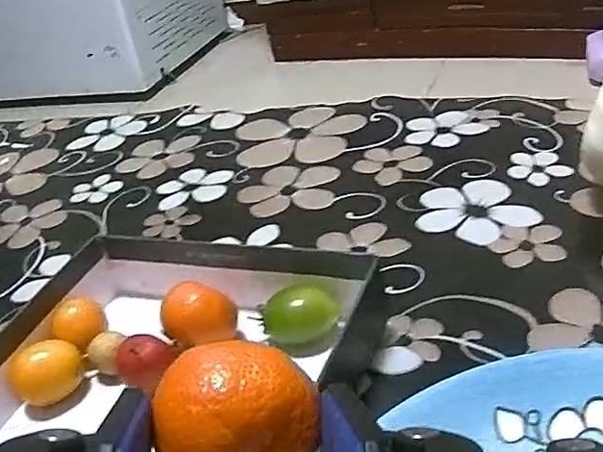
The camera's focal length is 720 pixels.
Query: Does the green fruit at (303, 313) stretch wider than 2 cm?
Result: Yes.
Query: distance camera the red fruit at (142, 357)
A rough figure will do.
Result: About 33 cm.
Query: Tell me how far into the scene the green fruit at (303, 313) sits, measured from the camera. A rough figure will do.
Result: Somewhere near 34 cm.
